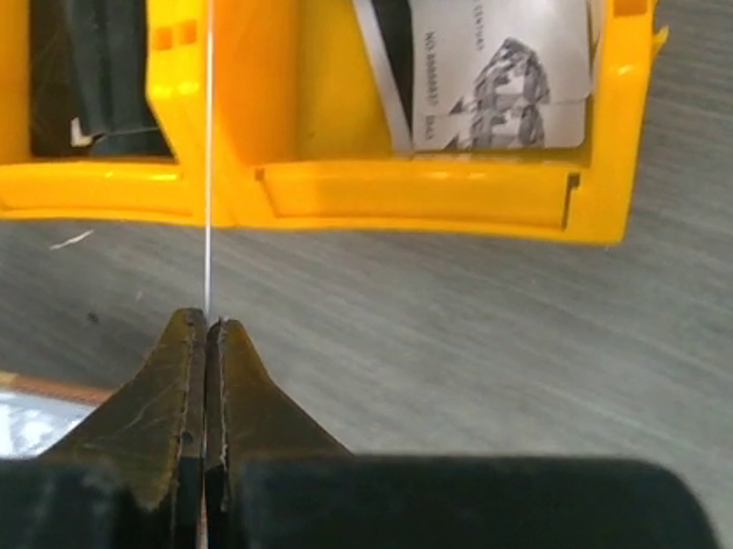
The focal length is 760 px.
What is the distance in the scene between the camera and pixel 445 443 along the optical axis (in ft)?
0.914

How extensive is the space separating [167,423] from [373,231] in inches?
7.78

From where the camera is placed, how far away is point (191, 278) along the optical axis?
0.302 metres

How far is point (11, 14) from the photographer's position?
0.936 ft

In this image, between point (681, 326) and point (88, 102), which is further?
point (88, 102)

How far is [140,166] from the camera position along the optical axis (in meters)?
0.254

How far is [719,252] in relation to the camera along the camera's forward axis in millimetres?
251

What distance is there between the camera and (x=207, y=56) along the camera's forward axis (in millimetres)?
209

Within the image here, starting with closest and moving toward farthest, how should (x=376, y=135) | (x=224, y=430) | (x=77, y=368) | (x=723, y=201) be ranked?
(x=224, y=430) < (x=723, y=201) < (x=376, y=135) < (x=77, y=368)

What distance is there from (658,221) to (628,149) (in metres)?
0.061

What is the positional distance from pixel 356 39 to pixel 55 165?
0.394 feet

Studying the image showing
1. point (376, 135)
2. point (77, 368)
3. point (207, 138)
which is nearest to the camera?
point (207, 138)

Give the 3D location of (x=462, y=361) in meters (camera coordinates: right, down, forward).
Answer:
(0.032, 0.030, 0.275)

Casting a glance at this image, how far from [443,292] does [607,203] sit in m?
0.073

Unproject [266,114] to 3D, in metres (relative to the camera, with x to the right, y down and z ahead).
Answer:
(-0.034, -0.054, 0.251)

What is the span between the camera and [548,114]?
253mm

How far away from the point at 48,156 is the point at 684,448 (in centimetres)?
25.6

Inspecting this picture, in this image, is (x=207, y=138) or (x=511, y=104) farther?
(x=511, y=104)

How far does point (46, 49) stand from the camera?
0.294 meters

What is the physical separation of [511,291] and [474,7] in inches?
3.74

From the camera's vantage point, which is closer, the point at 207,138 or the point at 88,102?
the point at 207,138

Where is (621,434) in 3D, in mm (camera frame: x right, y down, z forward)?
(79, 51, 263)

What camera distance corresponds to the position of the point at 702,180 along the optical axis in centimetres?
25.1
